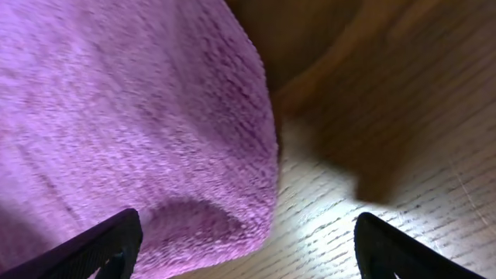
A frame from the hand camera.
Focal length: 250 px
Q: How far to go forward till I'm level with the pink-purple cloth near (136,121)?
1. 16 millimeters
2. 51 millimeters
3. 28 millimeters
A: 2. 51 millimeters
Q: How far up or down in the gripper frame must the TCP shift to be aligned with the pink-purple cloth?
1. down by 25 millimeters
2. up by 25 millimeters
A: 2. up by 25 millimeters
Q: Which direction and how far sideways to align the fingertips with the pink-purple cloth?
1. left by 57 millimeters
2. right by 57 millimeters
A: 1. left by 57 millimeters
